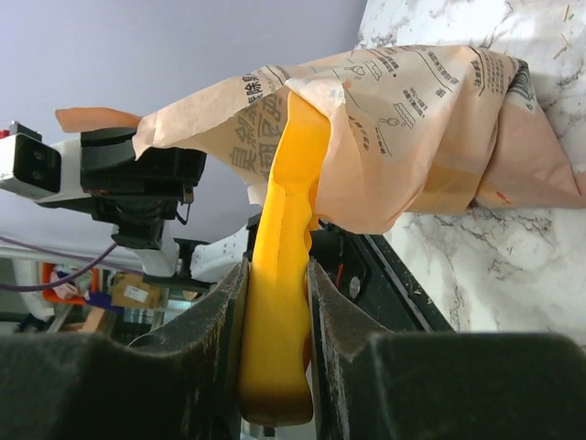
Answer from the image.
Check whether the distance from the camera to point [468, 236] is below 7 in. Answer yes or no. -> No.
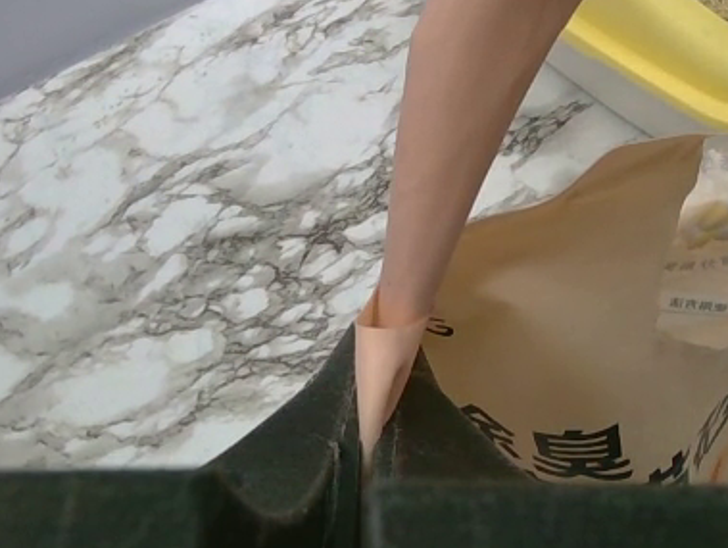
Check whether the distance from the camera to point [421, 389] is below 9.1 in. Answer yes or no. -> Yes.
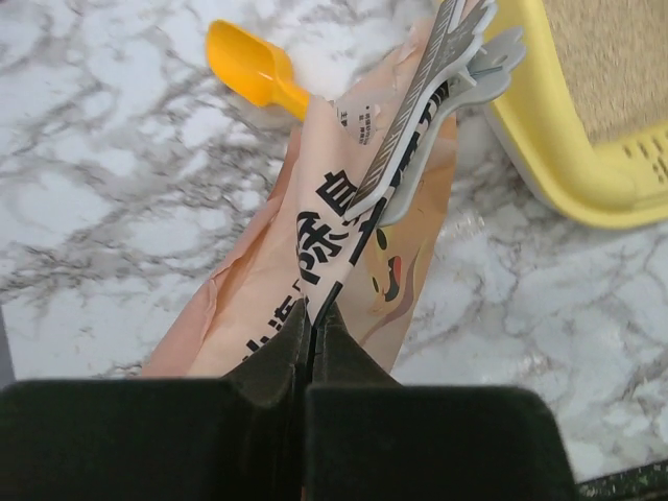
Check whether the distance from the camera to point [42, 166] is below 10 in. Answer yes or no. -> No.
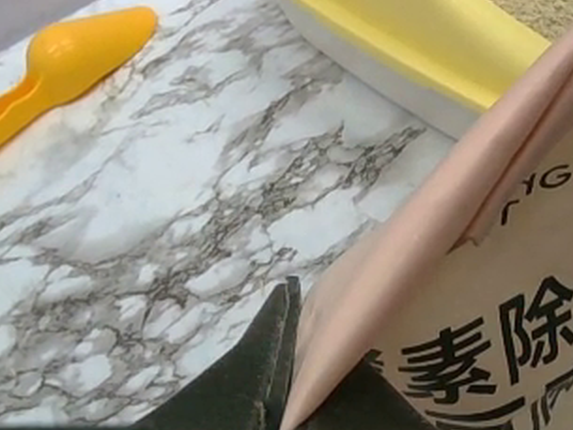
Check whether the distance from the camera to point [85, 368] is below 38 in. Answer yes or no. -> Yes.
